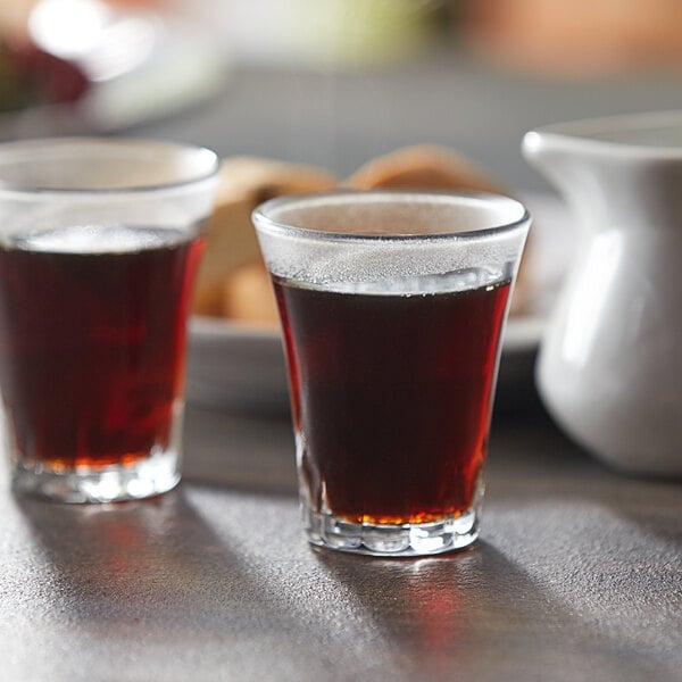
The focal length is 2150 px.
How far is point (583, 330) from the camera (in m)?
0.578
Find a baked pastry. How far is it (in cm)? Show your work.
Pixel: (423, 172)
Edge pixels: (347, 179), (499, 185)
Size in pixels = √((499 − 347)² + (185 − 179)²) = 152 px
Physical size ≈ 4.6 cm
Depth = focal length × physical size ÷ size in pixels = 2150 × 4.6 ÷ 152 = 65.1 cm
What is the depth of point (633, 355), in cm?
56.7
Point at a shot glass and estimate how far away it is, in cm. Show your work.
Pixel: (393, 358)
Edge pixels: (390, 191), (390, 552)
Size in pixels = 552 − 191 = 361 px
Physical size ≈ 8.7 cm
Depth = focal length × physical size ÷ size in pixels = 2150 × 8.7 ÷ 361 = 51.8 cm
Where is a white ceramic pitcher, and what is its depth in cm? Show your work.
Pixel: (618, 289)
Edge pixels: (612, 118), (622, 470)
Size in pixels = √((622 − 612)² + (470 − 118)²) = 352 px
Physical size ≈ 9.3 cm
Depth = focal length × physical size ÷ size in pixels = 2150 × 9.3 ÷ 352 = 56.8 cm
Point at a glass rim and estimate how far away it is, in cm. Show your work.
Pixel: (385, 197)
Edge pixels: (251, 215), (529, 213)
Size in pixels = √((529 − 251)² + (215 − 213)²) = 278 px
Physical size ≈ 6.9 cm
Depth = focal length × physical size ÷ size in pixels = 2150 × 6.9 ÷ 278 = 53.4 cm
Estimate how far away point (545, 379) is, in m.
0.588
